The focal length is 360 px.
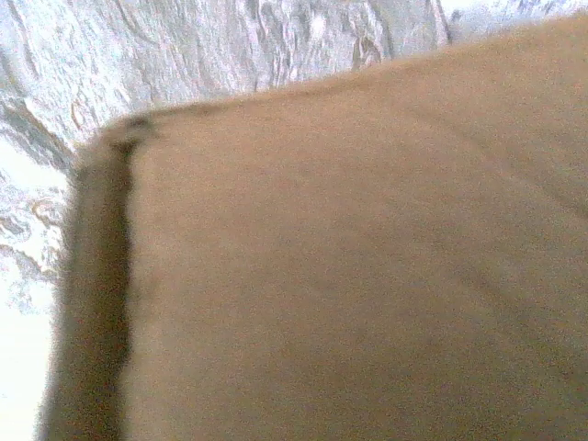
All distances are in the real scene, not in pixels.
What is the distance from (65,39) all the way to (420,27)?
0.336 meters

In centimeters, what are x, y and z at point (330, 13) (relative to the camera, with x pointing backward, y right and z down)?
(-30.2, 2.7, -17.5)

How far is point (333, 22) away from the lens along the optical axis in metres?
0.307

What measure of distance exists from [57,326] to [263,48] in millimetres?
234

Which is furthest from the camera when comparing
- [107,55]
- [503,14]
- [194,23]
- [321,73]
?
[503,14]

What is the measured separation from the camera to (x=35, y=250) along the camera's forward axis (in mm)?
203

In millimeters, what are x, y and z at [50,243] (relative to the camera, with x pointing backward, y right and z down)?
(-207, -144, 13)

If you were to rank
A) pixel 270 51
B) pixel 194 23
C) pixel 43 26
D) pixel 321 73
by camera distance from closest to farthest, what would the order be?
pixel 43 26, pixel 194 23, pixel 270 51, pixel 321 73

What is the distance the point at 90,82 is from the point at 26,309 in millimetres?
136

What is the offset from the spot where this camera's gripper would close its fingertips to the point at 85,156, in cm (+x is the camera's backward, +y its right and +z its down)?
(-11.7, -12.6, -7.3)

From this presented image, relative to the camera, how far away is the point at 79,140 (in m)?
0.206

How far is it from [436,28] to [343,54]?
0.154m

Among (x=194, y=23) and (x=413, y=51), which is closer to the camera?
(x=194, y=23)

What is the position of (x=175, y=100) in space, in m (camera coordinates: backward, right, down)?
(-0.236, -0.081, -0.079)

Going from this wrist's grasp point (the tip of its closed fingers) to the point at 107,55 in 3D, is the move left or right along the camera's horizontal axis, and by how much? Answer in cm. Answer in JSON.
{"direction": "left", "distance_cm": 11.2}

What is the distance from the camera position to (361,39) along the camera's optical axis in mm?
330

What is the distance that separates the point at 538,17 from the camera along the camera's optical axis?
13.77 inches

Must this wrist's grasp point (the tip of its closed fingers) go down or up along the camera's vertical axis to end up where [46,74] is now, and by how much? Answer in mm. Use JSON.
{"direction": "up", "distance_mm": 113}

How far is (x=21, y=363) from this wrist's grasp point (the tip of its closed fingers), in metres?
0.207

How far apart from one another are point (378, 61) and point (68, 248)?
0.307m

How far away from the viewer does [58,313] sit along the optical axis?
21.6cm

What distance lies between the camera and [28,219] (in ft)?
0.650

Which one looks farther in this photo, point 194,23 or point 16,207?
point 194,23

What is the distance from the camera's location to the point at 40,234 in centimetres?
20.3

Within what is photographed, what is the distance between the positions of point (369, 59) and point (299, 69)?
0.089m

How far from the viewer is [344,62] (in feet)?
1.062
